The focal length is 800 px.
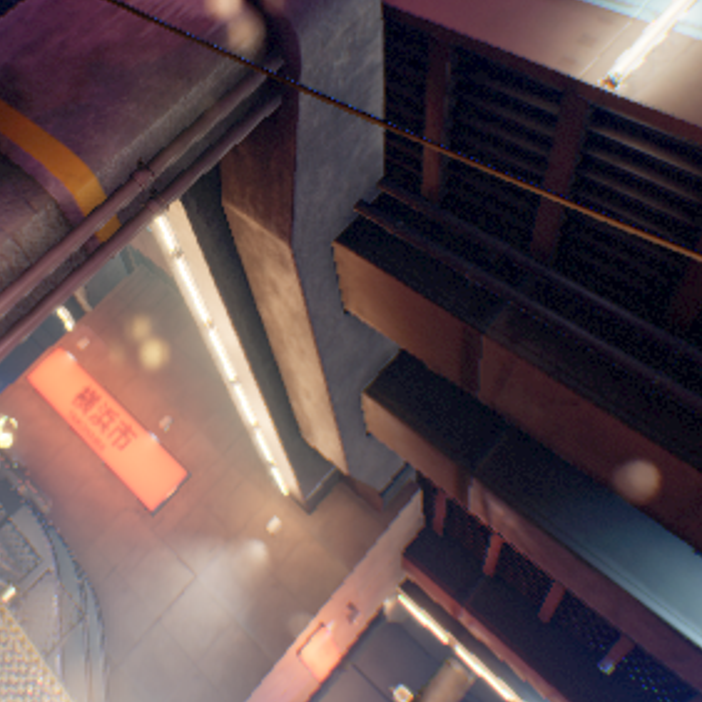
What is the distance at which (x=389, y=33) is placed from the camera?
10.5 m

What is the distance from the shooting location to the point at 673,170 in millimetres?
9311

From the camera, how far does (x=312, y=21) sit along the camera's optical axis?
8.77 meters

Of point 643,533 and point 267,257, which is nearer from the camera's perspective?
point 267,257

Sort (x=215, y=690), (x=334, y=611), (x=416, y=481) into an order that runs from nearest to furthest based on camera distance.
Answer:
(x=215, y=690)
(x=334, y=611)
(x=416, y=481)

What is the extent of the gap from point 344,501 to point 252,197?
14329 mm

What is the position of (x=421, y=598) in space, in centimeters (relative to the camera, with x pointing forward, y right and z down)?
(3164, 212, 845)

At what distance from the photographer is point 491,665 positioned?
30643mm

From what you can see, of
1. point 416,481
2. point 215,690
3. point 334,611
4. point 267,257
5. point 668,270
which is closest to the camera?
point 668,270

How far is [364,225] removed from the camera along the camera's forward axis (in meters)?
12.3

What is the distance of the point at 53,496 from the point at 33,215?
18.6 metres

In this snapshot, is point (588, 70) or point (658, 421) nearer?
point (588, 70)

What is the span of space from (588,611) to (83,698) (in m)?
13.0

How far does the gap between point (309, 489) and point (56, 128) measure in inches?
628

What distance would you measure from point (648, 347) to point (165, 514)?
1660 cm

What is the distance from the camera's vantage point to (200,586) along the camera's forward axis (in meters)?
23.2

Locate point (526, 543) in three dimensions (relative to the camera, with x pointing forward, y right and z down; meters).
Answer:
(17.11, 3.09, 3.45)

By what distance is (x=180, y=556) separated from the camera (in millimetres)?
23548

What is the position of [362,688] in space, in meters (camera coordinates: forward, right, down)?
(45.62, -0.04, 16.68)

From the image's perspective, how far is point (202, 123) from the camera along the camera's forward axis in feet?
28.3

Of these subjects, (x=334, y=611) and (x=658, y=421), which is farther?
(x=334, y=611)

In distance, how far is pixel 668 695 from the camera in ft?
79.9

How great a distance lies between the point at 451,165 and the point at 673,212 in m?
3.06
